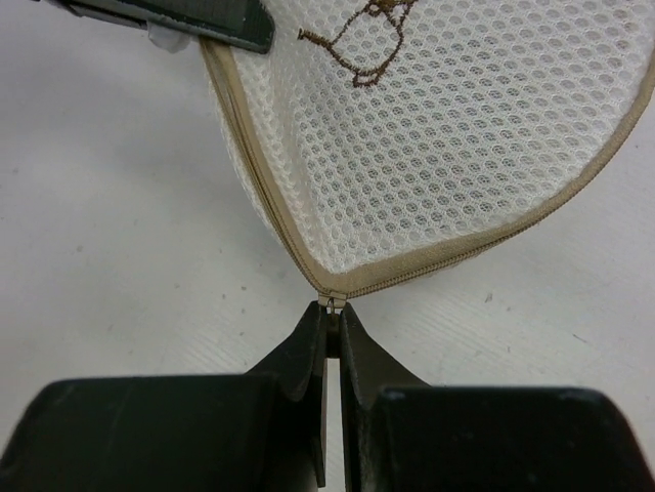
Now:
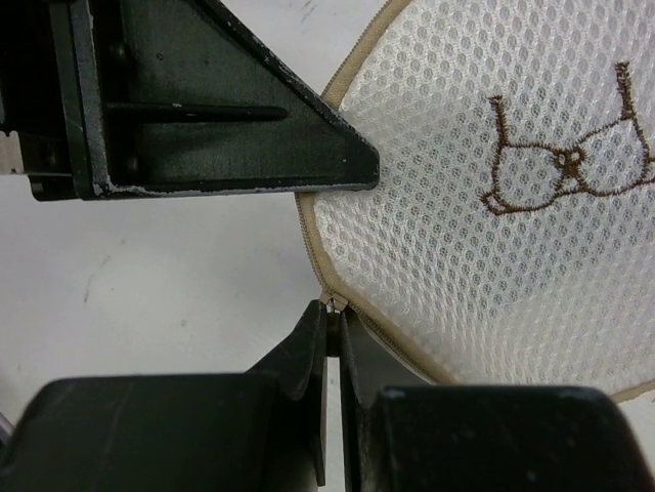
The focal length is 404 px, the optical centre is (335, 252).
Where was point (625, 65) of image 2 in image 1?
out of view
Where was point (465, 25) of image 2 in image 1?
out of view
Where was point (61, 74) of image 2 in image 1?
out of view
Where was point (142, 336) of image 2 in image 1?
[35, 263]
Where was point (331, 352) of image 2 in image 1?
on the gripper
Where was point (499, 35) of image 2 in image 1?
out of view
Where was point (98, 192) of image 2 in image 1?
moved
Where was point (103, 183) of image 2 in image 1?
moved
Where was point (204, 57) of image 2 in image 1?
out of view
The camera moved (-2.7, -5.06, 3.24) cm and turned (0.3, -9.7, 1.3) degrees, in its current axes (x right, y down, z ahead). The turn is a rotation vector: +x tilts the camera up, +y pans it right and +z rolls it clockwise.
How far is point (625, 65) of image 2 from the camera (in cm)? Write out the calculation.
Same point in image 1: out of view, so can't triangulate
Depth ≈ 12.7 cm
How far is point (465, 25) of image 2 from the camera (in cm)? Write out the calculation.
Same point in image 1: out of view, so can't triangulate
Depth ≈ 12.6 cm
